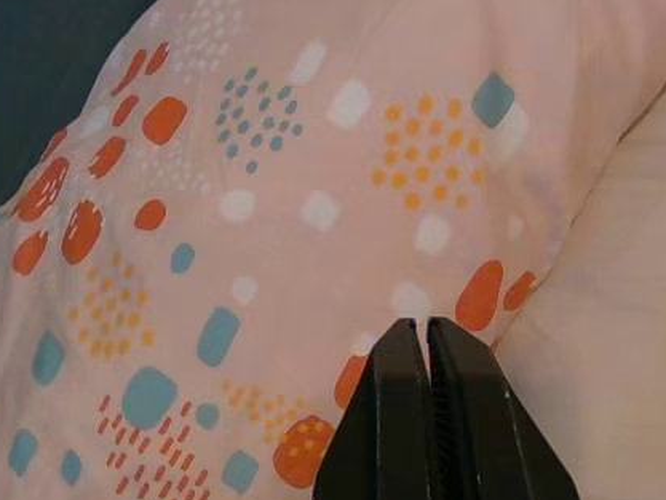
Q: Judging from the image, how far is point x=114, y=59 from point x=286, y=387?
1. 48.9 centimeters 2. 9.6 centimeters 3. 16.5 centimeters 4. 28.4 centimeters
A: 4. 28.4 centimeters
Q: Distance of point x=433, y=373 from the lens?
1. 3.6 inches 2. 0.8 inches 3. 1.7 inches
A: 1. 3.6 inches
